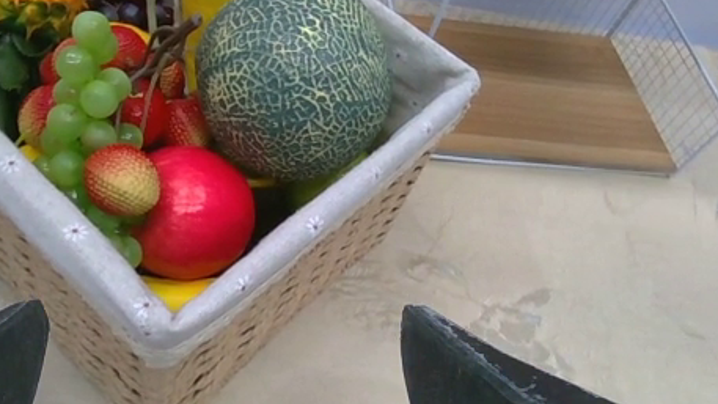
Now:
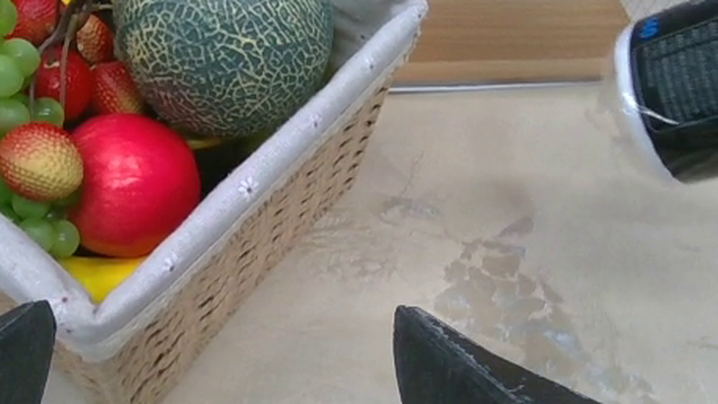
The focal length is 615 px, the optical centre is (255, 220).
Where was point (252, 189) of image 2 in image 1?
[317, 226]
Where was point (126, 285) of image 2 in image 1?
[202, 298]
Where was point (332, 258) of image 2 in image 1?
[359, 306]
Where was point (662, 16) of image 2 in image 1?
moved
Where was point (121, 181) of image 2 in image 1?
[190, 207]
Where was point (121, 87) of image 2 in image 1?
[192, 122]
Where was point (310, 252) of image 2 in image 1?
[338, 298]
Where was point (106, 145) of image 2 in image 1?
[179, 173]
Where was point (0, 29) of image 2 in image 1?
[102, 58]
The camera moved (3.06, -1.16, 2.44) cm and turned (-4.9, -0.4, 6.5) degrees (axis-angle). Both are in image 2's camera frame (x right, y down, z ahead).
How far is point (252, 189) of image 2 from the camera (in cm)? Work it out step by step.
Match in image 1: (317, 226)
Lens distortion: small
With the camera's turn undone = (317, 226) rotated by (4.9, 0.4, -6.5) degrees = (319, 166)
Disparity in x = 319 − 252 = 67 px
Pixels from centre = 319 − 255 = 64 px
Depth = (focal length × move right − pixels from centre × move ahead) / disparity = (615 × 3.06 − 64 × 2.44) / 67 = (1881.9 − 156.16) / 67 = 1725.74 / 67 = 25.8 cm
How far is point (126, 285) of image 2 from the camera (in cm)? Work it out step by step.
Match in image 1: (202, 298)
Lens distortion: small
With the camera's turn undone = (202, 298) rotated by (4.9, 0.4, -6.5) degrees = (213, 250)
Disparity in x = 213 − 126 = 87 px
Pixels from centre = 213 − 255 = -42 px
Depth = (focal length × move right − pixels from centre × move ahead) / disparity = (615 × 3.06 − (-42) × 2.44) / 87 = (1881.9 − (-102.48)) / 87 = 1984.38 / 87 = 22.8 cm
